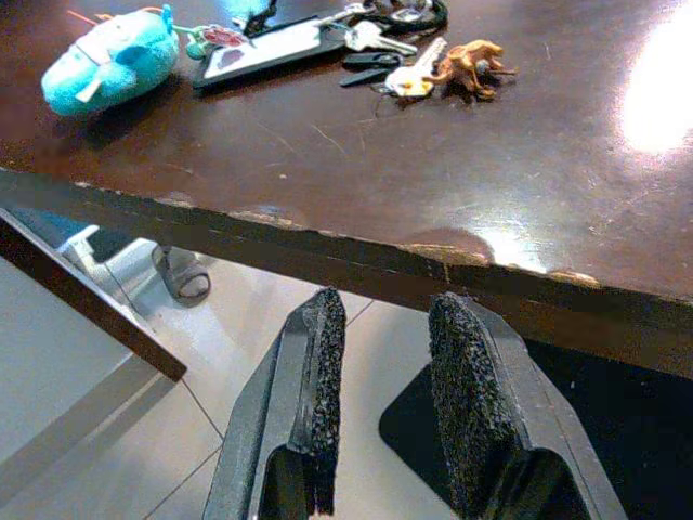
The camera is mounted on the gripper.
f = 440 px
From where the picture was taken, pixel <266, 415> is about 0.070 metres away.
Between pixel <585, 133> and pixel <229, 106>, the one lying at greater depth is pixel <229, 106>.
The 3D distance between pixel <585, 133> and pixel <345, 109> comes to 0.112 metres.
In this image, the depth of pixel <53, 401> is roughly 0.903 metres.
